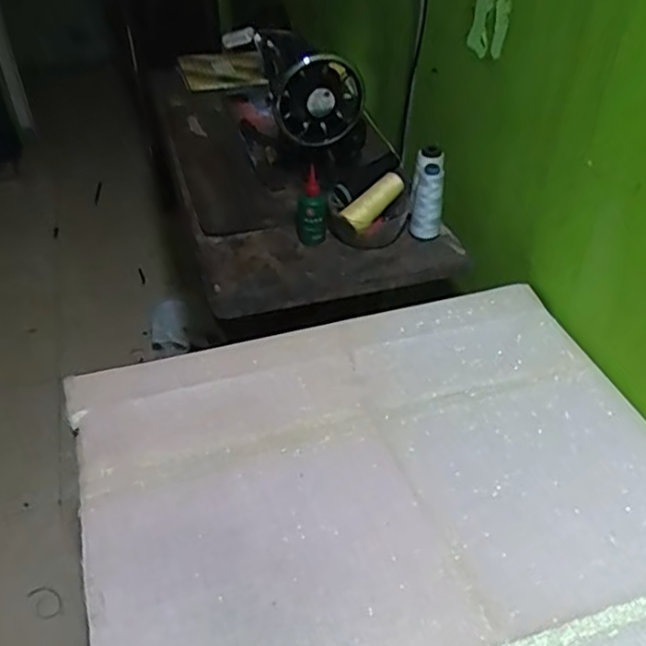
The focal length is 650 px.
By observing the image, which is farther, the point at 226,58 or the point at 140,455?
the point at 226,58

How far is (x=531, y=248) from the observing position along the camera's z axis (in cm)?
88.9

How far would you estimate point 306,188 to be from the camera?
0.948 metres

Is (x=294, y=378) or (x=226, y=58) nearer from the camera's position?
(x=294, y=378)

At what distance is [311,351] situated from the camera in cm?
79.2

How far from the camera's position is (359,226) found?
979 millimetres

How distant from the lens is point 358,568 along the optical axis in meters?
0.600

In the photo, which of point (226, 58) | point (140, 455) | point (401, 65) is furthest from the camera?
point (226, 58)

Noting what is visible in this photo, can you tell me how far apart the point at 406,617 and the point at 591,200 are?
20.28 inches

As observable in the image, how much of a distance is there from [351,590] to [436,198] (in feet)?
1.956

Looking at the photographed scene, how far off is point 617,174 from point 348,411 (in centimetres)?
40.2

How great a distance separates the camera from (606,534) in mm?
624

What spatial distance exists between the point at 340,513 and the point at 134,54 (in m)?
2.226

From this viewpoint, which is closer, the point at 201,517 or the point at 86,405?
the point at 201,517

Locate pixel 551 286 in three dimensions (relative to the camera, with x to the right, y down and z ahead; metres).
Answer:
(0.310, -0.049, 0.878)

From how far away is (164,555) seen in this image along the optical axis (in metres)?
0.605

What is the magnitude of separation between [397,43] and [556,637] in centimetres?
109.2

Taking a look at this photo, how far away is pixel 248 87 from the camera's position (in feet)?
4.557

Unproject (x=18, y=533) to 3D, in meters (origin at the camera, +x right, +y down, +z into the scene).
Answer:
(-0.719, 0.497, 1.531)

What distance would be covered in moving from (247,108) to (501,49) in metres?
0.593

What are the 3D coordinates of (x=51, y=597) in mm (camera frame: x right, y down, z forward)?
(-560, 567, 1339)

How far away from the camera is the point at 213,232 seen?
101.2cm

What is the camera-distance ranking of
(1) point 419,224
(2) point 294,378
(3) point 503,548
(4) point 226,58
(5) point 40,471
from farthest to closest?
(5) point 40,471 > (4) point 226,58 > (1) point 419,224 > (2) point 294,378 > (3) point 503,548
